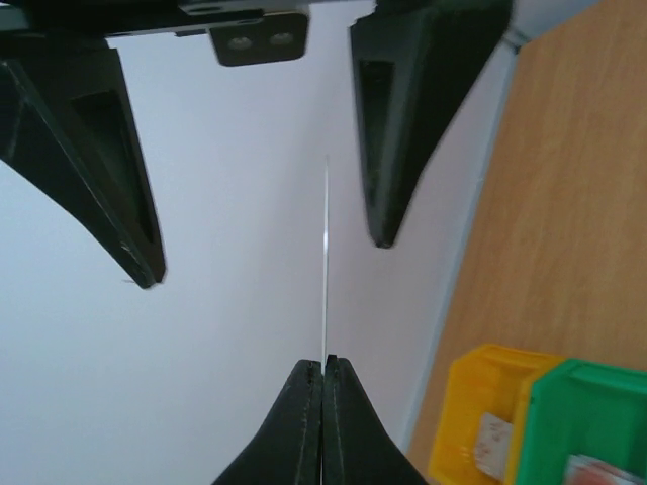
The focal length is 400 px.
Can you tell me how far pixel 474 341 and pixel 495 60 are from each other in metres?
0.55

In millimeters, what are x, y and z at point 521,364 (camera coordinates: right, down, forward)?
(237, 147, 463)

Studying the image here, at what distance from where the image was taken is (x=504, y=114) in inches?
29.05

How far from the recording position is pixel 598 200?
19.79 inches

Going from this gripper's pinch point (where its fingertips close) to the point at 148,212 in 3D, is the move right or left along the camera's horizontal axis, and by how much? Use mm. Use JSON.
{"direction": "left", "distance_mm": 56}

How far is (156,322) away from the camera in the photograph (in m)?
0.54

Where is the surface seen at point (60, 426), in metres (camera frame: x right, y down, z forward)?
(-0.327, 0.235, 0.492)

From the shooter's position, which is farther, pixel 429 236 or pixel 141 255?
pixel 429 236

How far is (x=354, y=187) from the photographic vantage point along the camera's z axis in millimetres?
657

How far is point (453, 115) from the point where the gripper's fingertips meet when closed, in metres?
0.07

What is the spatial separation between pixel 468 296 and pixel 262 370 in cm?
35.1

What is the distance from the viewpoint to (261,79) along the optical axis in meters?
0.60

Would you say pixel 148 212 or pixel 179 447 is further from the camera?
pixel 179 447

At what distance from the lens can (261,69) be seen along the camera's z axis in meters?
0.60

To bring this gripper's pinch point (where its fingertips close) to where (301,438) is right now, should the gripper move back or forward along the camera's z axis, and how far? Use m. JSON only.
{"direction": "back", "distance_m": 0.037}

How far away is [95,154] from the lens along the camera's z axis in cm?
9.7

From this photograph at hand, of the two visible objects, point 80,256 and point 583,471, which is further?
point 80,256

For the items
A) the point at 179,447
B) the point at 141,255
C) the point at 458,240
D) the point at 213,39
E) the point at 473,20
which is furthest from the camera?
the point at 458,240

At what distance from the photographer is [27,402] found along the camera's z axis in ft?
1.58

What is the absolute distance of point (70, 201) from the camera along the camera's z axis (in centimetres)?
9.8

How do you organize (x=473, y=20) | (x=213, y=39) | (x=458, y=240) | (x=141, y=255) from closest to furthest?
(x=473, y=20)
(x=141, y=255)
(x=213, y=39)
(x=458, y=240)

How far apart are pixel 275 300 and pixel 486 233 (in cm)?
37.0

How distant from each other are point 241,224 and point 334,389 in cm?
52.7

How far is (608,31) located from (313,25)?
0.45 meters

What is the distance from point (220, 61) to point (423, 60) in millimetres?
123

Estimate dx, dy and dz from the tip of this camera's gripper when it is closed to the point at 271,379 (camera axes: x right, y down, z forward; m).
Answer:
(-0.074, 0.177, 0.499)

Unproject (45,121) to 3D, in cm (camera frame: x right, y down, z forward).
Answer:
(-5.9, -2.5, 8.4)
